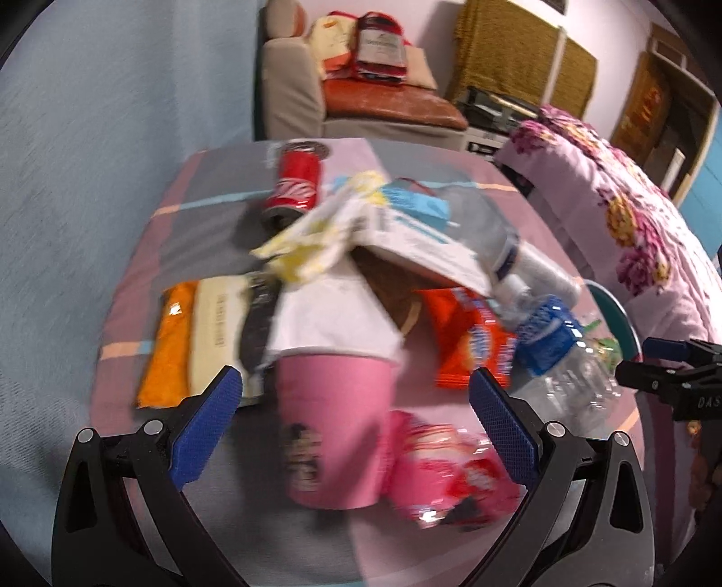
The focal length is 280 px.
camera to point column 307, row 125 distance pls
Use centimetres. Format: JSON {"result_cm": 92.5}
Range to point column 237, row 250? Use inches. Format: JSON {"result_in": 10.2}
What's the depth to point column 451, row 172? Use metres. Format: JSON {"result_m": 0.405}
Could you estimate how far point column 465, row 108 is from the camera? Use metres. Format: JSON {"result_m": 1.439}
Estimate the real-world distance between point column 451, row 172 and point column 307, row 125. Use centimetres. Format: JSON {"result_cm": 77.1}
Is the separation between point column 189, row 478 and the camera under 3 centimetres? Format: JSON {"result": false}
